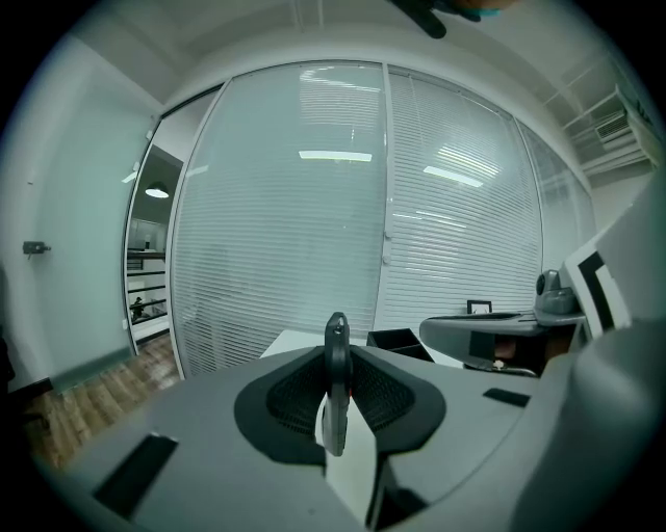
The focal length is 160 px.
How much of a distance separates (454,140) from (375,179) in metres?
0.531

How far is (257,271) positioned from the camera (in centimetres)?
62.9

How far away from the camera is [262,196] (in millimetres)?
614

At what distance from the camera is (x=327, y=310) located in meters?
0.623

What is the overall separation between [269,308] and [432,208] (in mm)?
819

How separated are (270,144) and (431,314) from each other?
106.7 centimetres

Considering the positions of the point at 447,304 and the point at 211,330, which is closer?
the point at 447,304

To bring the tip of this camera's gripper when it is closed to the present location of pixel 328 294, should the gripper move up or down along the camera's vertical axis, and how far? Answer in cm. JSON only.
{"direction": "down", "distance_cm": 5.6}

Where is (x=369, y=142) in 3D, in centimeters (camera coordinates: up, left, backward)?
(55.8, -15.4, -58.4)

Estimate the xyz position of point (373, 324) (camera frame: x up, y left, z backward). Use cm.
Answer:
(-23.3, -15.3, -60.4)

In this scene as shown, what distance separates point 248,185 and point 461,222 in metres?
0.977

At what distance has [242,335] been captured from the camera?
0.645 m

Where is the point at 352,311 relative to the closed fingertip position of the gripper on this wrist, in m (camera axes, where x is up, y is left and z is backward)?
(-0.124, -0.060, -0.508)

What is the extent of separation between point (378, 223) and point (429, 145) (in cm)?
49.1

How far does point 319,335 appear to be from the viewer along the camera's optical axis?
61.6 cm

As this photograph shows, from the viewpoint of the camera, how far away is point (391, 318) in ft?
1.996

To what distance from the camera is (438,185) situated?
1.889 feet

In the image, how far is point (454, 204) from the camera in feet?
1.886

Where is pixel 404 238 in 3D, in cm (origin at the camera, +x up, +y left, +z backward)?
(11.7, -27.7, -59.4)

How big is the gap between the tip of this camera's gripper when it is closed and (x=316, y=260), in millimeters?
519

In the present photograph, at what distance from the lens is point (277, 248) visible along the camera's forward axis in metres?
0.621

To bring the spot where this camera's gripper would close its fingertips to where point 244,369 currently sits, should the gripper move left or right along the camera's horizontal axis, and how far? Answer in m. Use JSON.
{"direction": "left", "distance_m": 0.054}

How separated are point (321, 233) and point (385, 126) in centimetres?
61.1
